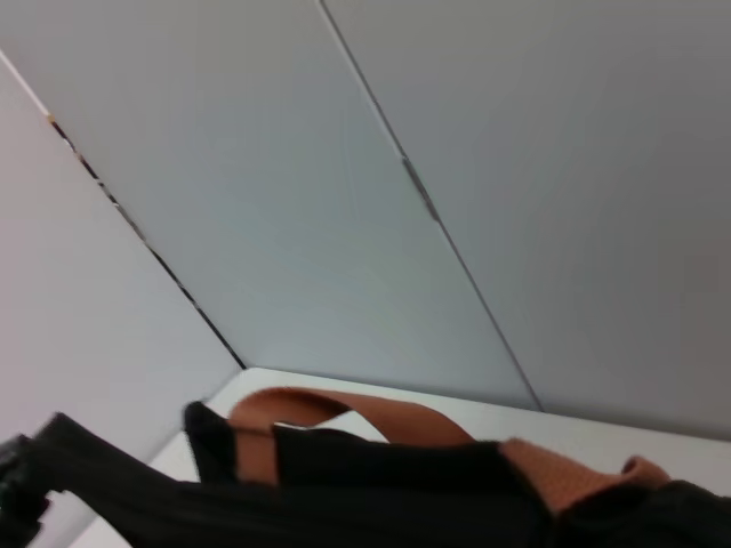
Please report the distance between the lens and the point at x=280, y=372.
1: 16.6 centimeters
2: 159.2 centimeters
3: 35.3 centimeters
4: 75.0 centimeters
4
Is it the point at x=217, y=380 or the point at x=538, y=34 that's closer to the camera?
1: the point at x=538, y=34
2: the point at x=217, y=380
1
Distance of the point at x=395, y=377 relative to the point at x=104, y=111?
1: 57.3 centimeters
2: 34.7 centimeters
2
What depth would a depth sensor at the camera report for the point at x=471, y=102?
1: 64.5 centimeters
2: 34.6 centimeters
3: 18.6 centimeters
2
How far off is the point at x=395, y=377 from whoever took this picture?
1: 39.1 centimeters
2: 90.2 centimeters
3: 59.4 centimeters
3
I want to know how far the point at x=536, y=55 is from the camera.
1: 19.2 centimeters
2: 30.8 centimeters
2
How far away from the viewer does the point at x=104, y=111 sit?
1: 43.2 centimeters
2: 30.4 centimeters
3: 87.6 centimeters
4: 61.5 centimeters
4
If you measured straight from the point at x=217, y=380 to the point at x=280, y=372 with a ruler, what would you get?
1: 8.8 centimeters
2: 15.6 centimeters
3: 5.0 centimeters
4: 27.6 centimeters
1
